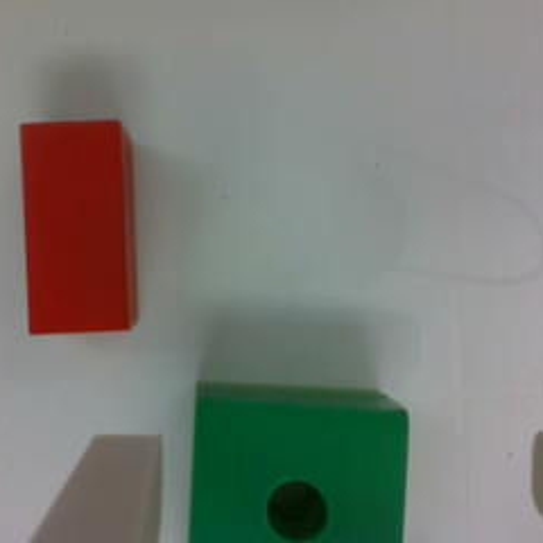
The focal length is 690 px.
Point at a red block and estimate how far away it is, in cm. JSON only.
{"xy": [78, 164], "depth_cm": 19.4}
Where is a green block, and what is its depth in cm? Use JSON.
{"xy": [299, 464], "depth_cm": 19.7}
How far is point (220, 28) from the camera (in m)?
0.221
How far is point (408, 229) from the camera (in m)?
0.223
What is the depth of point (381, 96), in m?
0.222
